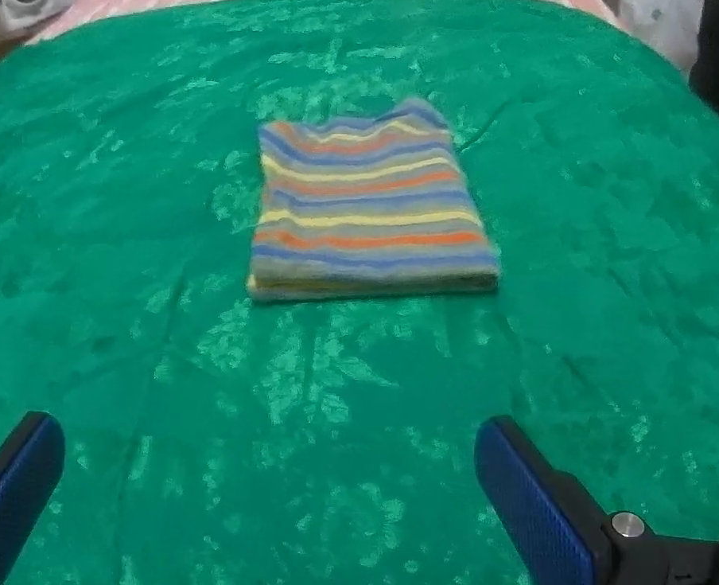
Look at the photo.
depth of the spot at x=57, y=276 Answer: Roughly 36.5 centimeters
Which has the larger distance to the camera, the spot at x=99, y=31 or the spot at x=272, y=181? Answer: The spot at x=99, y=31
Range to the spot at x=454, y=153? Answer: Roughly 48.1 centimeters
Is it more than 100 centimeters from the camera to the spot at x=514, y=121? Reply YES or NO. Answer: NO
